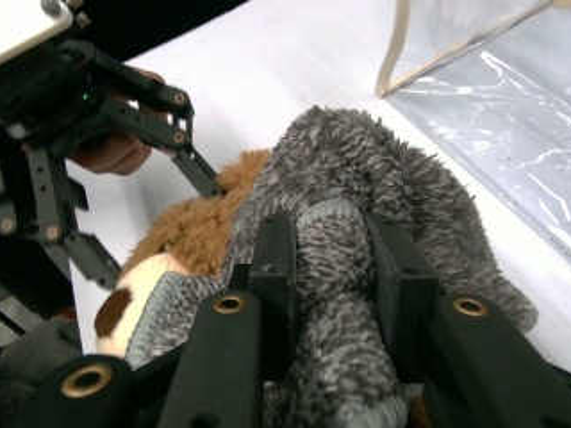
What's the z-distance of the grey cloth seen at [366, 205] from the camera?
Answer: 115 millimeters
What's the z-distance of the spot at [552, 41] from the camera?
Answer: 336 millimeters
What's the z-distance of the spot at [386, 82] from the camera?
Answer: 338 millimeters
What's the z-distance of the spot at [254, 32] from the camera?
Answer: 470 millimeters
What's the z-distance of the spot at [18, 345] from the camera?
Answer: 385 millimeters
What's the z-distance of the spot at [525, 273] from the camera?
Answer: 228 millimeters
